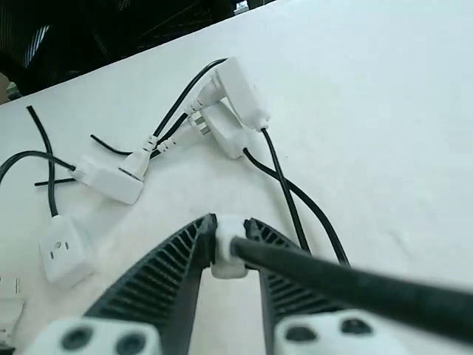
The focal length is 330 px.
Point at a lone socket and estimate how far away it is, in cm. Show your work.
Pixel: (63, 252)
Opposite edges: (59, 215), (71, 285)
Apparent span = √((71 - 59)² + (285 - 215)²) = 71 px
Real span ≈ 5.3 cm
Distance = focal length · real span / apparent span = 330 · 5.3 / 71 = 24.6 cm
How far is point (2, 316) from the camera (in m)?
0.24
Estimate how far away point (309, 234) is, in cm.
22.1
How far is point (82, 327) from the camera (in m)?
0.07
